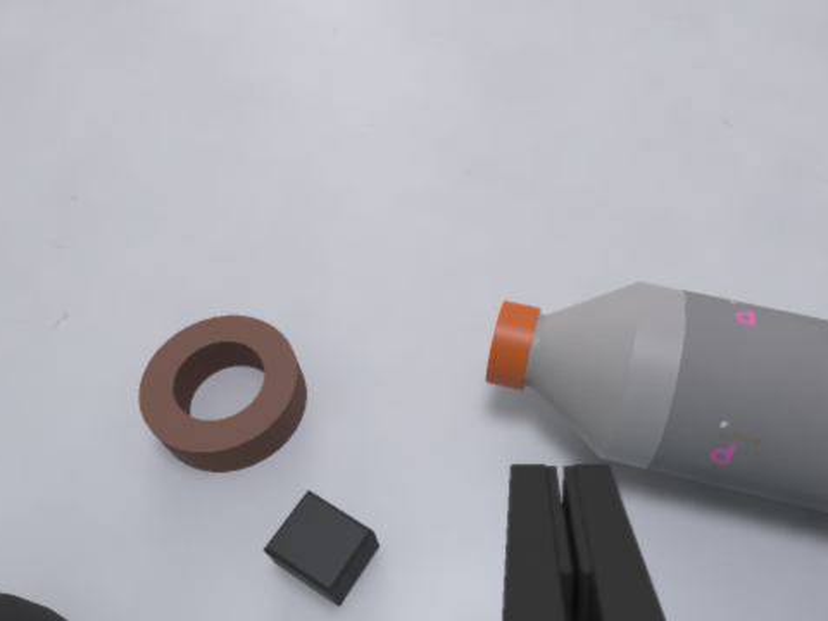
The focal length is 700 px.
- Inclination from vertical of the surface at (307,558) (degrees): 90
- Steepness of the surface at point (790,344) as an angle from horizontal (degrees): 7
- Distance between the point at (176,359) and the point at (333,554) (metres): 0.095
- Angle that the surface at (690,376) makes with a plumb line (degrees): 64
